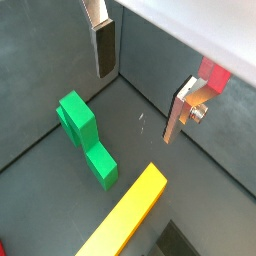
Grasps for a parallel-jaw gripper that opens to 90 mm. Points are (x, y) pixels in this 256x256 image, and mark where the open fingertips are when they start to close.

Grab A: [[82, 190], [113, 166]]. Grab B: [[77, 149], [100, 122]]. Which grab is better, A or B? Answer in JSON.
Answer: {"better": "B", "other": "off_balance"}

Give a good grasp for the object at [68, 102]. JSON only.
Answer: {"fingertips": [[67, 145], [100, 115]]}

